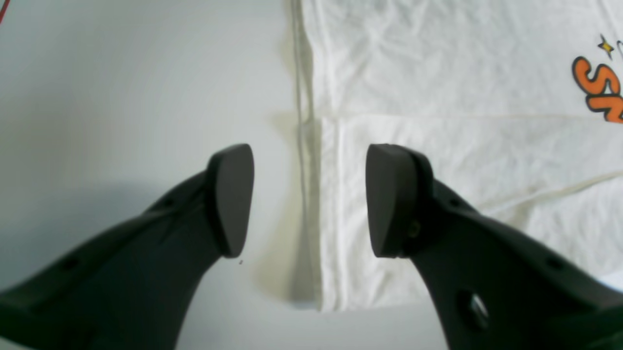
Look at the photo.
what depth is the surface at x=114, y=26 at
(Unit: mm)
Roughly 214 millimetres
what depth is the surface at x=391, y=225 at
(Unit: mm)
Roughly 84 millimetres
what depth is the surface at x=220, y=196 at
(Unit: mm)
Roughly 84 millimetres
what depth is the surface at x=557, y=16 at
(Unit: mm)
Roughly 241 millimetres
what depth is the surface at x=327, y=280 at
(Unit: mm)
Roughly 186 millimetres
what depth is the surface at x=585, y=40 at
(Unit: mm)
Roughly 238 millimetres
